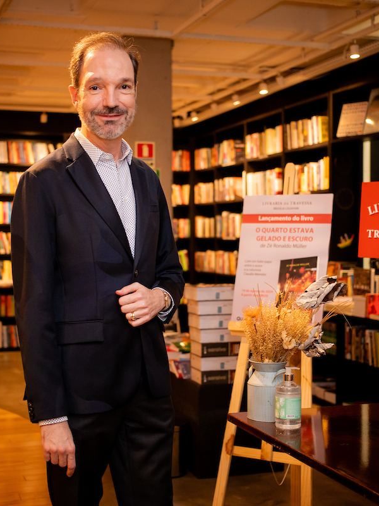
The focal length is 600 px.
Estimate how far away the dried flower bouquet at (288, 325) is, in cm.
175.3
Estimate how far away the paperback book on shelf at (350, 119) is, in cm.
500.4
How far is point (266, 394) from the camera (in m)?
1.676
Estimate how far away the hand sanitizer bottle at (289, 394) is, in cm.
158.8
